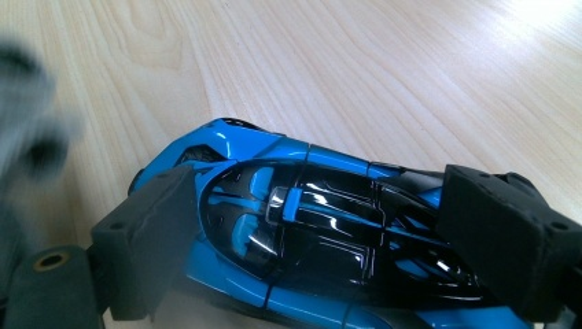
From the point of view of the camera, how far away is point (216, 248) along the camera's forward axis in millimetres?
96

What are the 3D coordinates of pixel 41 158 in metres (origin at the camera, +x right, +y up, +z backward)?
(-0.113, 0.003, -0.134)

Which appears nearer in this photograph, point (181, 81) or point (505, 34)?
point (181, 81)

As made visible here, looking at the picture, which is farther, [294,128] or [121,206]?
[294,128]

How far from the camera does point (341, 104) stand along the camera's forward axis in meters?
0.163

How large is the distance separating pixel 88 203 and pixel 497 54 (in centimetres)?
24.8

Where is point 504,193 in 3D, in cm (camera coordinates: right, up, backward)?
(5.1, -0.7, -7.0)

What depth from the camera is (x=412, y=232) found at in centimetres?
9.5

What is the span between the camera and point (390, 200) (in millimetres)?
100

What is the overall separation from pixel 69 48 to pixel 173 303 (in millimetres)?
158

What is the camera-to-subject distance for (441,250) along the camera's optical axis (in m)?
0.092

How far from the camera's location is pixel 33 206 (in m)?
0.123

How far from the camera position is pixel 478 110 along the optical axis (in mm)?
168

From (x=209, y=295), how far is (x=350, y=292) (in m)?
0.044

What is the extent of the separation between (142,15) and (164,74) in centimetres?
5.8

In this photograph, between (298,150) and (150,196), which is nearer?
(150,196)

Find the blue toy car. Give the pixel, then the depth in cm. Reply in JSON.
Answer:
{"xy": [309, 232], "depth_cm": 9.1}

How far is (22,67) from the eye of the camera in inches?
6.33
